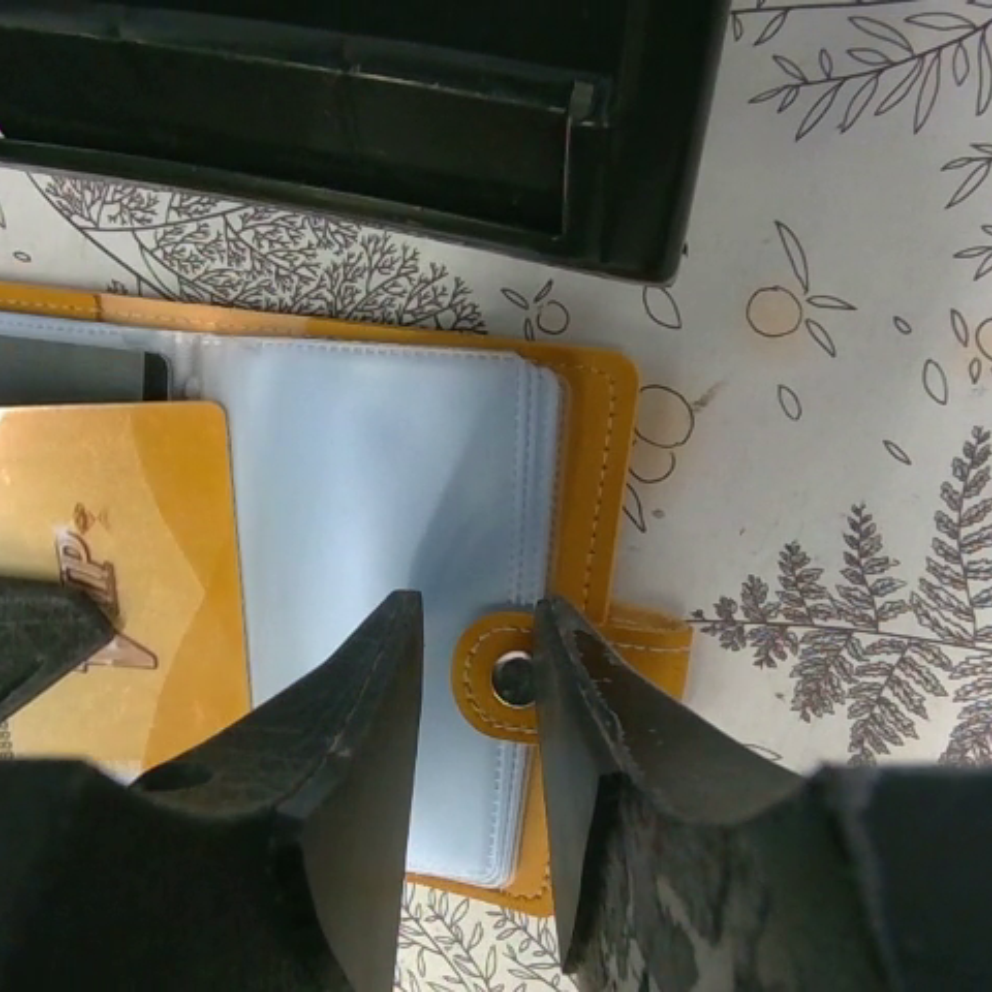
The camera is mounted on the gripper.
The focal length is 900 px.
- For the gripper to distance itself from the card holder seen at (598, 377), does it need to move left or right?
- Left.
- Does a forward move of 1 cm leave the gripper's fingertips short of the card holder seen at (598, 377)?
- Yes.
